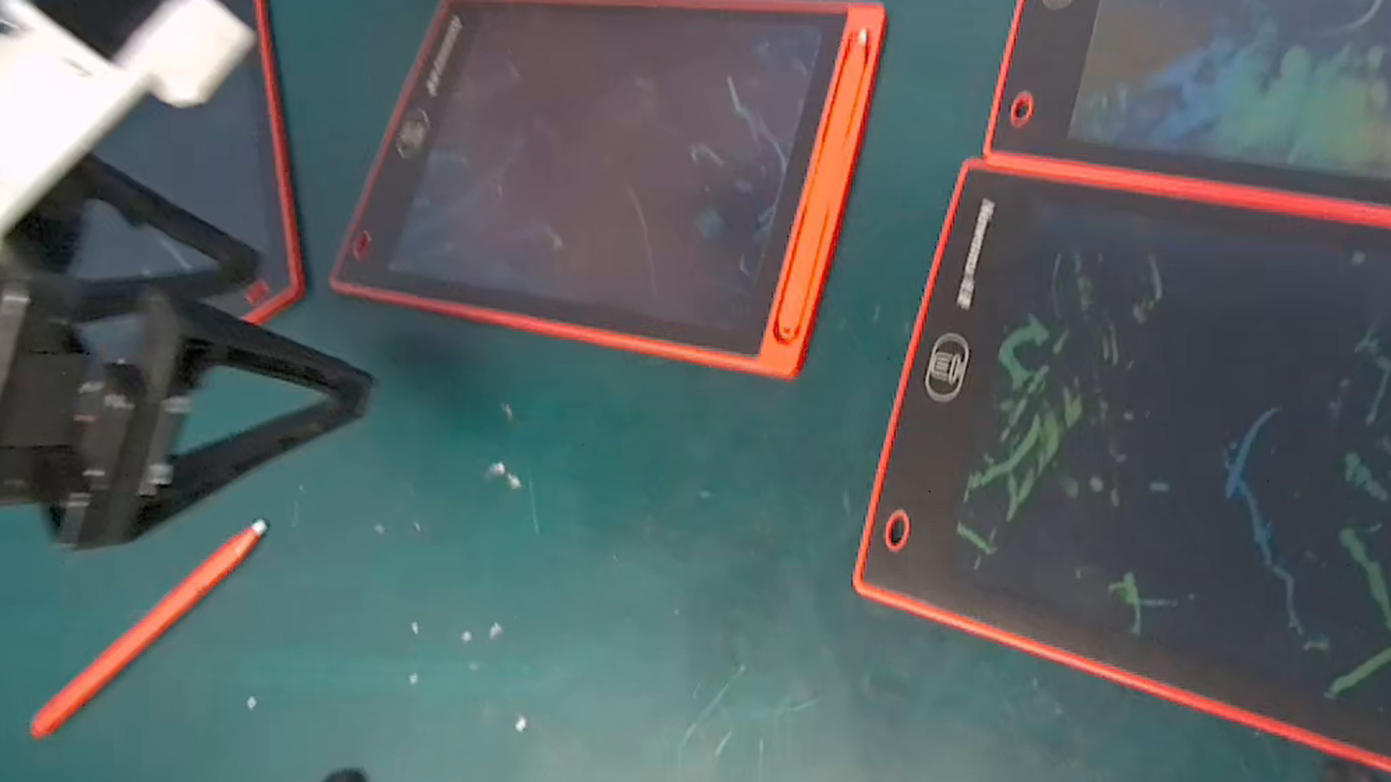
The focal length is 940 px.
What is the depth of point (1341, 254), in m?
0.30
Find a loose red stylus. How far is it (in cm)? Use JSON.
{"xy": [145, 632], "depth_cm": 37.9}
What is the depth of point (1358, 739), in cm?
25.1
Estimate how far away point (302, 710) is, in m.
0.35
